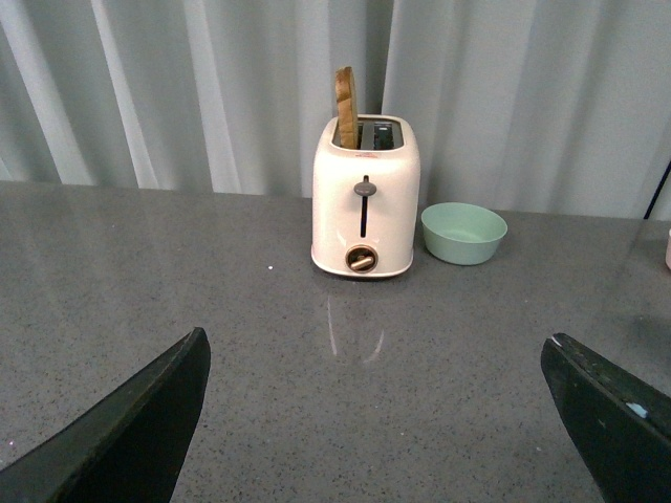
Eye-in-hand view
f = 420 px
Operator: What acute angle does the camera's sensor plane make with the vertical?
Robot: ~30°
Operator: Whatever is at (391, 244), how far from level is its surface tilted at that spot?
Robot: ~89°
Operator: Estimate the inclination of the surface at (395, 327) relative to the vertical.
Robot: ~90°
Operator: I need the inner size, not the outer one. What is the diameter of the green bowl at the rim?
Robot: ~118 millimeters
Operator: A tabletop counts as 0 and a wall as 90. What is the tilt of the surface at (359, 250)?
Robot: ~82°
